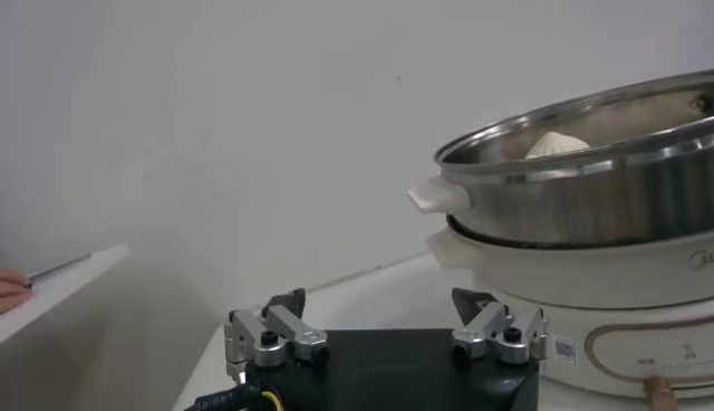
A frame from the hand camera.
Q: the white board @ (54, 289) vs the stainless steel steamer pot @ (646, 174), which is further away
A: The white board lies farther out.
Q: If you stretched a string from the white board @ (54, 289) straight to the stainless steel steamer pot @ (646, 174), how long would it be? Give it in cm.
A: About 59 centimeters, straight-line.
